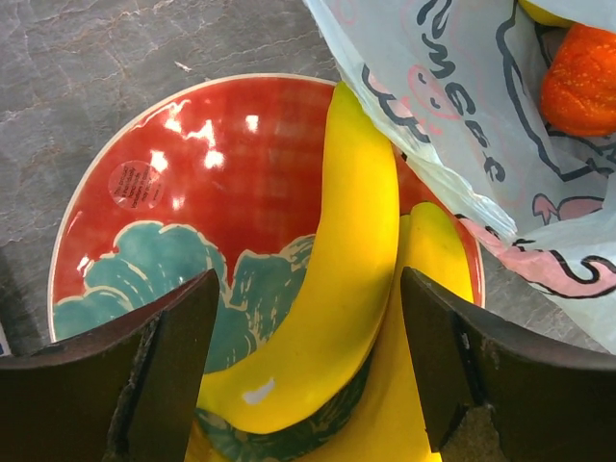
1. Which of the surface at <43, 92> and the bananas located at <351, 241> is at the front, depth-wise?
The nearer one is the bananas located at <351, 241>.
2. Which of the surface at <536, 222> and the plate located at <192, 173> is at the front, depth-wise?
The nearer one is the plate located at <192, 173>.
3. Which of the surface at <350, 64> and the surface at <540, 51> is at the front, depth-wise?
The nearer one is the surface at <350, 64>.
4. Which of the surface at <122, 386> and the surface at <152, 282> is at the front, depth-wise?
The nearer one is the surface at <122, 386>.
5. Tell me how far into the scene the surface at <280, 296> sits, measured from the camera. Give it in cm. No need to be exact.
Its depth is about 20 cm.
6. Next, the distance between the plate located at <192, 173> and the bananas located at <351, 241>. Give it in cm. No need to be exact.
The distance is about 10 cm.
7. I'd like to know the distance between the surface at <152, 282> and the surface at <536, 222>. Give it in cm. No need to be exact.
It comes to 22 cm.
